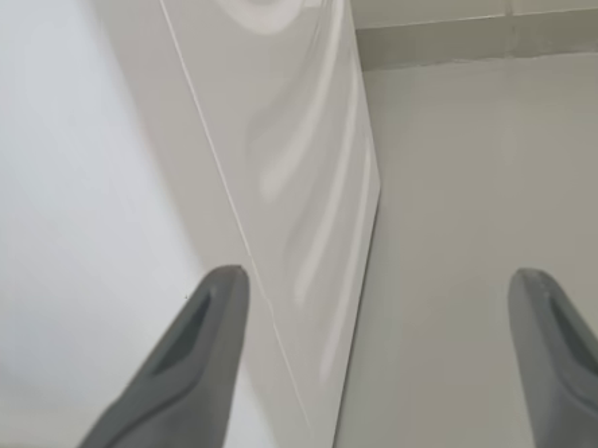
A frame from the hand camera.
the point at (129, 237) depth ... 0.319 metres.
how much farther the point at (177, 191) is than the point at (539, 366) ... 0.219 metres.
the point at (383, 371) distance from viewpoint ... 0.618 metres.
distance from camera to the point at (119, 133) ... 0.280 metres.
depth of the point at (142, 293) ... 0.344 metres.
